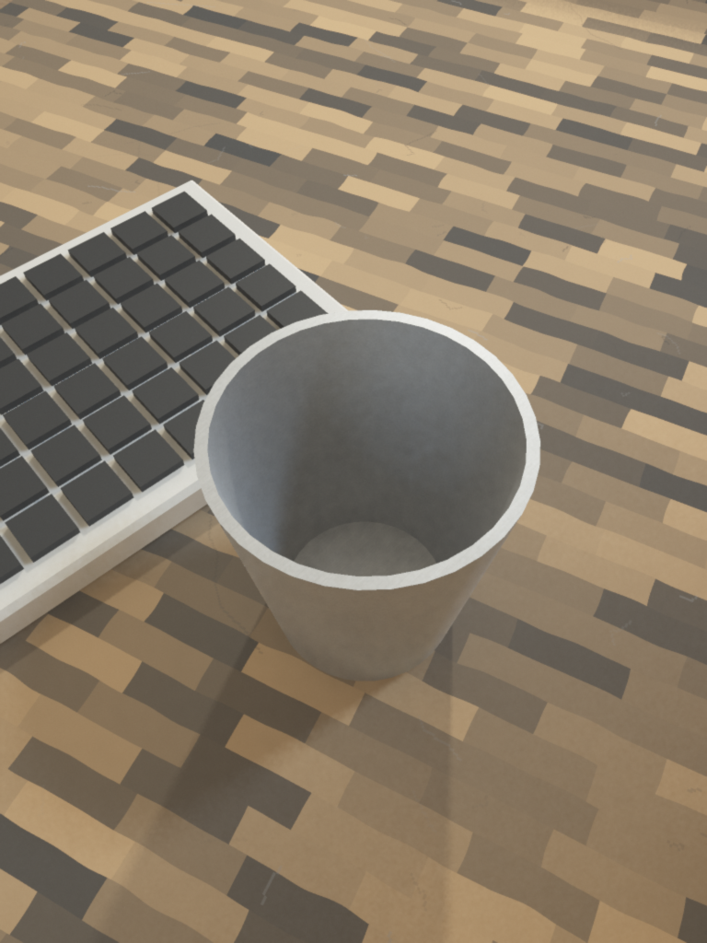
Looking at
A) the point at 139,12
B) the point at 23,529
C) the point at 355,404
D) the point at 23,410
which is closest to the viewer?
the point at 355,404

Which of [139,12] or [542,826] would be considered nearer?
[542,826]

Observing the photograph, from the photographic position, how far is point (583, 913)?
0.682 ft

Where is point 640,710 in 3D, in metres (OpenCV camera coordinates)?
(0.081, 0.068, 0.236)

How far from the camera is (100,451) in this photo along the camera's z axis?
0.888ft

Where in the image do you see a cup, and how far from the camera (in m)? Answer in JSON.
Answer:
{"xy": [366, 480], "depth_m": 0.252}

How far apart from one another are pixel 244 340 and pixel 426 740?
148 millimetres

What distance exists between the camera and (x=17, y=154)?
0.382 m

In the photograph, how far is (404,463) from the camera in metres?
0.243

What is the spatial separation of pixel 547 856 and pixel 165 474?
155 millimetres

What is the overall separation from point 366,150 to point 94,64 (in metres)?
0.156

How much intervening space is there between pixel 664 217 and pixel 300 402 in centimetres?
21.7

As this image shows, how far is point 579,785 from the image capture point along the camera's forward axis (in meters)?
0.225

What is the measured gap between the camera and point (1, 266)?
1.116 ft

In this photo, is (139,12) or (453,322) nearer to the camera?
(453,322)

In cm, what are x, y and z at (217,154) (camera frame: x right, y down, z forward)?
(-6.2, -14.5, 38.1)

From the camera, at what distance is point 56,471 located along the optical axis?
0.263 metres

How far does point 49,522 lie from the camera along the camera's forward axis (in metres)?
0.252
